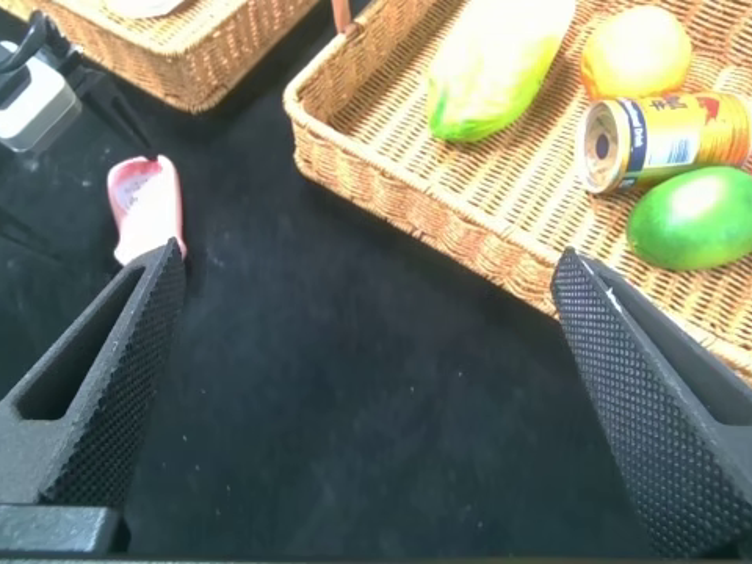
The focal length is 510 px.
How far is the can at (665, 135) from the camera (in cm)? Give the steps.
Physical size ~ 5.3 cm
Edge pixels: (661, 98), (670, 175)
Size in pixels = sqrt((670 - 661)**2 + (175 - 98)**2) = 78 px
Distance from the camera = focal length * physical size / size in pixels = 510 * 5.3 / 78 = 34.7 cm
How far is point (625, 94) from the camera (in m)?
0.375
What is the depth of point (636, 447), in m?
0.091
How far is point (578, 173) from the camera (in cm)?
39.0
